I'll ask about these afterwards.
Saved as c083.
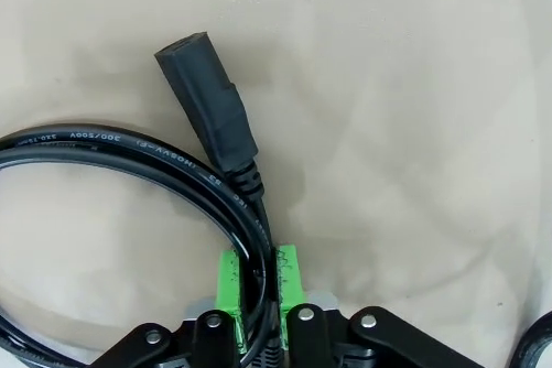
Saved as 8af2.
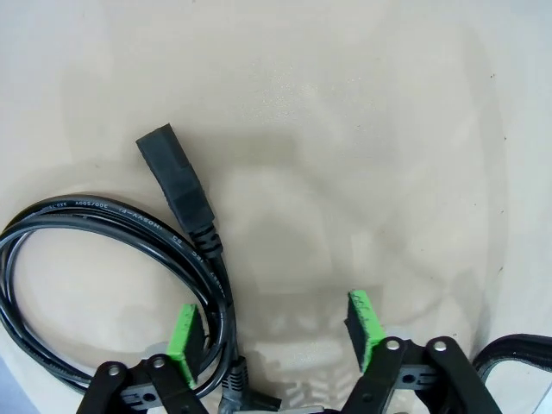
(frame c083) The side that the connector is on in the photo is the left.
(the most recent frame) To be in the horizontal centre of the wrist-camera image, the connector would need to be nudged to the right.
